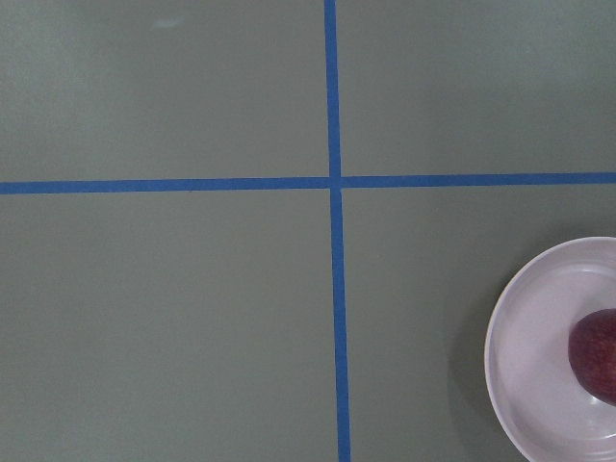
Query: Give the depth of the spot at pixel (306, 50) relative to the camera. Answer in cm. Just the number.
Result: 39.9
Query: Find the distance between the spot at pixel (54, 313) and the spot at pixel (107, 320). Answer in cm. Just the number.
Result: 4.5
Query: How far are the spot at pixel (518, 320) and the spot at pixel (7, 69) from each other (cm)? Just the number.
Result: 49.4
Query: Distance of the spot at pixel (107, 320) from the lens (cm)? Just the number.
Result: 37.5
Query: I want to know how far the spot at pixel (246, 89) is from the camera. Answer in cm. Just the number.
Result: 39.4
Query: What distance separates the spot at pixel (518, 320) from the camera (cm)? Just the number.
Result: 38.2
